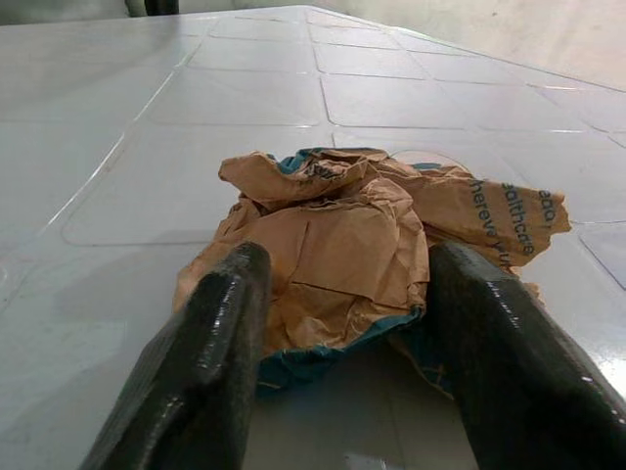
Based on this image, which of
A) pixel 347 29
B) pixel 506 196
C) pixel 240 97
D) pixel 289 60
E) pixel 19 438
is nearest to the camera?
pixel 19 438

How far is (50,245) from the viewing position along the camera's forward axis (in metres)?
0.124

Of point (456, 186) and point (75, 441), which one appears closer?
point (75, 441)

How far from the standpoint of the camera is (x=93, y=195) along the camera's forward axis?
14.7cm

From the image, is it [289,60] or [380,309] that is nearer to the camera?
[380,309]

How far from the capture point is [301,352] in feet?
0.282

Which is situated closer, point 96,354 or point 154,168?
point 96,354

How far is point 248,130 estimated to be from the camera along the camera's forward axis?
0.205 m

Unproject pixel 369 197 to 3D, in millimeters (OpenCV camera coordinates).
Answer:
(16, -10, 111)

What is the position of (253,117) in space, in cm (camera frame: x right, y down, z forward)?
(-3.3, -6.3, 21.9)

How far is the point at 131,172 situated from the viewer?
16.2 centimetres

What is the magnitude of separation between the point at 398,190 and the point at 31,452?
0.102 meters

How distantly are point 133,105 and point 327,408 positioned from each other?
19.6 cm

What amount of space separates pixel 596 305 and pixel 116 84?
0.261 meters

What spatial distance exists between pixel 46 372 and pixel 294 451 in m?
0.059

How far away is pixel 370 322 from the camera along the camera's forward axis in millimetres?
85

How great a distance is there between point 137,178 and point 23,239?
4.7 centimetres

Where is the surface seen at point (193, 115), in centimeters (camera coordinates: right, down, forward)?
(-6.5, -6.3, 21.4)

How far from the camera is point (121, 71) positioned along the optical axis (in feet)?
0.837

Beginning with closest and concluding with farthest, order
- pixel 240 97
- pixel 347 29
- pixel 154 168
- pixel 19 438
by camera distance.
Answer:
pixel 19 438 < pixel 154 168 < pixel 240 97 < pixel 347 29

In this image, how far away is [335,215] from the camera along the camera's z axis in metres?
0.109

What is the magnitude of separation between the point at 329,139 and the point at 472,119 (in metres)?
0.110

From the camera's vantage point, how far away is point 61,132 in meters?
0.182
